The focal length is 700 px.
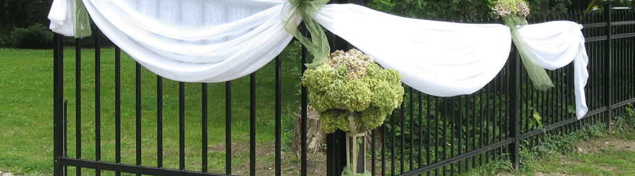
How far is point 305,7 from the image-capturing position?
435cm

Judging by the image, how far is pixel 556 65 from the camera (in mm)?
6869

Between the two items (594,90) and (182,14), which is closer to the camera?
(182,14)

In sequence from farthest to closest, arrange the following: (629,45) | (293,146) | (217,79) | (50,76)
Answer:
(50,76), (629,45), (293,146), (217,79)

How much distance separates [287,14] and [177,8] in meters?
0.95

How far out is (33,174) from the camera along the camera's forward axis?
6.74m

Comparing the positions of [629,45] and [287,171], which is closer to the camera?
[287,171]

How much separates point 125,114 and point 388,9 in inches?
202

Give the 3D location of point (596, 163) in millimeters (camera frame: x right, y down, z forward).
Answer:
(2913, 792, 7350)

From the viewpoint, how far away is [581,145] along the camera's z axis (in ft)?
26.5

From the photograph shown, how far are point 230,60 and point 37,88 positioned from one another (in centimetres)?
1075

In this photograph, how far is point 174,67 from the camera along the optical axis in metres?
4.80

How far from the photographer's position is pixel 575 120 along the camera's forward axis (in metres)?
8.07

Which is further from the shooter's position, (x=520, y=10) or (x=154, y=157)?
(x=154, y=157)

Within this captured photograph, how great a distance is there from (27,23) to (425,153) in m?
21.5

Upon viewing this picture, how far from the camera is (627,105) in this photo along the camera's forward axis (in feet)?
31.1

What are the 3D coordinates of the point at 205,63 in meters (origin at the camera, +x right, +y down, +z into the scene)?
(-0.75, -0.16, 4.74)

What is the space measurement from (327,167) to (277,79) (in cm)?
65

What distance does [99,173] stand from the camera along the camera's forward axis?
542 centimetres

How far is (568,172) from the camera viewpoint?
6923 mm

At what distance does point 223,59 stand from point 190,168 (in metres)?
2.73

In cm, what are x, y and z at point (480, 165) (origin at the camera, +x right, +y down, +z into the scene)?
(154, 74, 669)

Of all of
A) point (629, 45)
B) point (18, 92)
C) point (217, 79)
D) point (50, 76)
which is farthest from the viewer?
point (50, 76)
